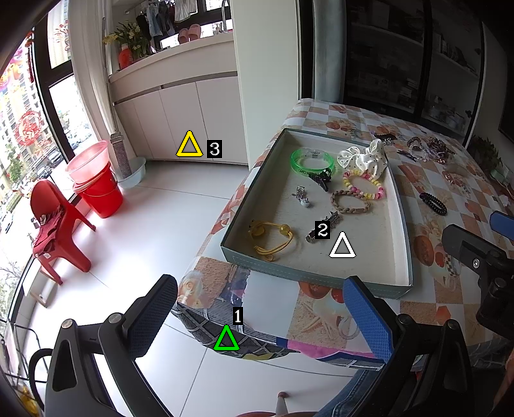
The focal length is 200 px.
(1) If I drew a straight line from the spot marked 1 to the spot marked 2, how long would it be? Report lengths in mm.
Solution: 201 millimetres.
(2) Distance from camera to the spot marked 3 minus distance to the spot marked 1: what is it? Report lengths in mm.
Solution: 965 millimetres.
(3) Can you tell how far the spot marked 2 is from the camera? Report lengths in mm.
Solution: 229 millimetres.
